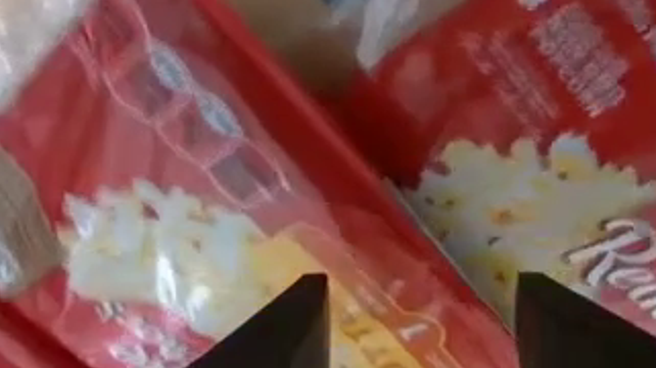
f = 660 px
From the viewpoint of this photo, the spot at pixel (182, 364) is 13.2 cm away.
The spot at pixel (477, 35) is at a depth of 9.2 cm.
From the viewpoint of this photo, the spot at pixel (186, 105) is 10.3 cm away.
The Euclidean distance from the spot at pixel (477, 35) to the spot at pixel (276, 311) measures 4.7 cm.
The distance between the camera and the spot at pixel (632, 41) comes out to 8.6 cm.
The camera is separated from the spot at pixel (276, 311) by 8.9 cm.
